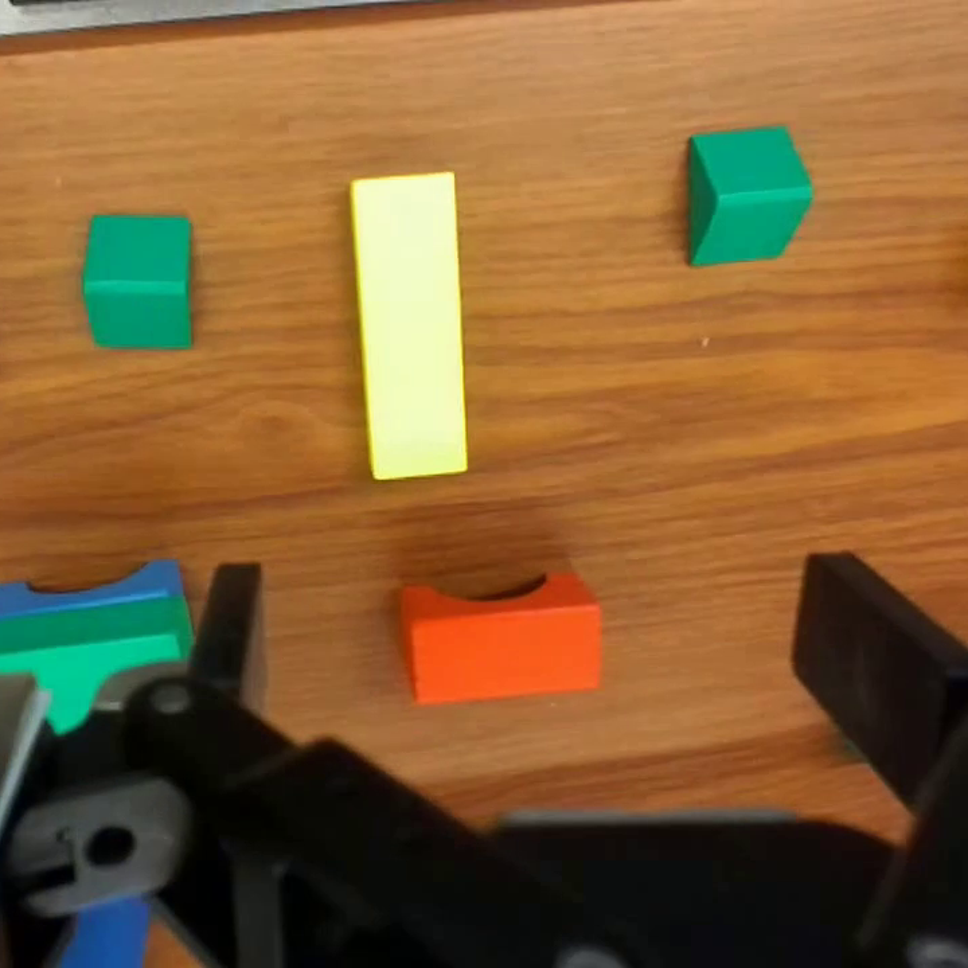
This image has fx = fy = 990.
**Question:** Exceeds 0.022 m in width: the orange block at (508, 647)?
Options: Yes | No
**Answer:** Yes

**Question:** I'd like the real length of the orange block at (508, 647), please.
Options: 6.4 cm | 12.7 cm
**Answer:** 6.4 cm

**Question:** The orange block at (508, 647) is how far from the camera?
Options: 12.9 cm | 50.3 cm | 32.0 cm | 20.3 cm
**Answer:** 32.0 cm

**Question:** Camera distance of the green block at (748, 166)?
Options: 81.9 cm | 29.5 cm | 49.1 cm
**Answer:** 29.5 cm

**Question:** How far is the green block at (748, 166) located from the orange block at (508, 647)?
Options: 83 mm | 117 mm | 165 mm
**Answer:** 165 mm

